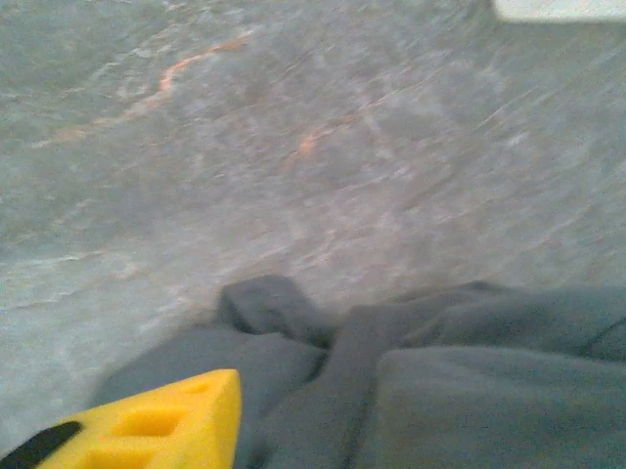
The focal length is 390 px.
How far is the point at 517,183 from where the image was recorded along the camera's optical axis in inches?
13.66

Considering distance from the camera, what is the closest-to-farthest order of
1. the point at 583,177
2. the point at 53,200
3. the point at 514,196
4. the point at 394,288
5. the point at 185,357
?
the point at 185,357 → the point at 53,200 → the point at 394,288 → the point at 514,196 → the point at 583,177

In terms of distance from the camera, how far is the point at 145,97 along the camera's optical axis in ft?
0.90

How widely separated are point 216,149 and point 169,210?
56 mm

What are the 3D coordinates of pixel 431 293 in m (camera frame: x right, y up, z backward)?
(0.097, -0.045, -0.300)

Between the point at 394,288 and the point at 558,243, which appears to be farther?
the point at 558,243

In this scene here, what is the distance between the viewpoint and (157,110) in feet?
0.90

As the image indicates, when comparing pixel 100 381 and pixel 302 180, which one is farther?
pixel 302 180

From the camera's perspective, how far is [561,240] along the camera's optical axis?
0.35m

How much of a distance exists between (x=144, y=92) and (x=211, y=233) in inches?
4.51

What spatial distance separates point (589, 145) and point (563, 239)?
0.11 metres

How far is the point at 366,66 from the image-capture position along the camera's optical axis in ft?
1.09

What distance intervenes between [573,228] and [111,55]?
0.41 m

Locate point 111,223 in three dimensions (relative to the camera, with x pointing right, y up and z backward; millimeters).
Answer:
(-129, 8, -251)

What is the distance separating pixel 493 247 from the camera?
325mm

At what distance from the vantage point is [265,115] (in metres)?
0.30

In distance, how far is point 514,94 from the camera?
370 mm
